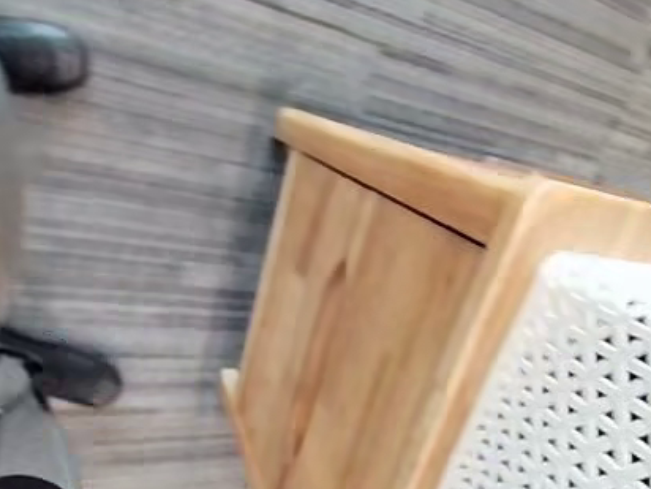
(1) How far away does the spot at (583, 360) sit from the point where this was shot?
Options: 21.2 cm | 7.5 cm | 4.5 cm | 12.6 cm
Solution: 21.2 cm
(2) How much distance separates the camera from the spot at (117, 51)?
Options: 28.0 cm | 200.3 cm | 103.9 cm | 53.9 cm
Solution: 53.9 cm
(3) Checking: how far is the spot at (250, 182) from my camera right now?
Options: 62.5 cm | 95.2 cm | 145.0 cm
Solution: 62.5 cm
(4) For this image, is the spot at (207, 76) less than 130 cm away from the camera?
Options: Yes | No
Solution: Yes
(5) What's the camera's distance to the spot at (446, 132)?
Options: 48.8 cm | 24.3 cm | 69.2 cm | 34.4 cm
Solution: 69.2 cm
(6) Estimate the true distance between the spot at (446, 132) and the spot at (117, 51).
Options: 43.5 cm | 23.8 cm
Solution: 43.5 cm
